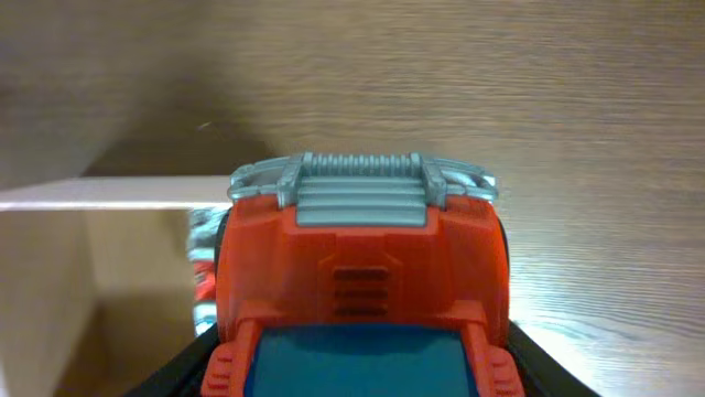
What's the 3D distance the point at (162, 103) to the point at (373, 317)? 27.9 cm
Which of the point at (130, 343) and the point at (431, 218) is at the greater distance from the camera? the point at (130, 343)
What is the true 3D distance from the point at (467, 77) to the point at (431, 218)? 23.2 cm
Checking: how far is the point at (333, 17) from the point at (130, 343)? 33.3 cm
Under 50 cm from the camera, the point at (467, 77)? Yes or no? yes
